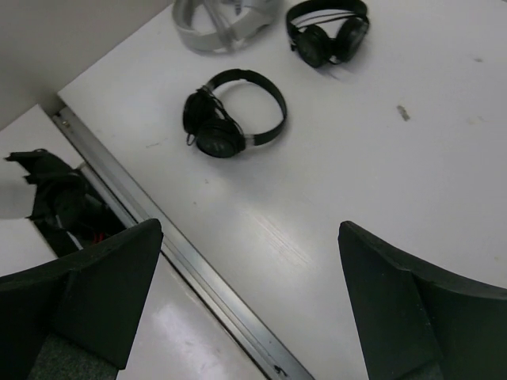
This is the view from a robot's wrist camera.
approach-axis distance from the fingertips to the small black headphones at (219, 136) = 27.5 cm
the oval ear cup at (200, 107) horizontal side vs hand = left
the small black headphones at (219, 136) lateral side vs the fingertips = left
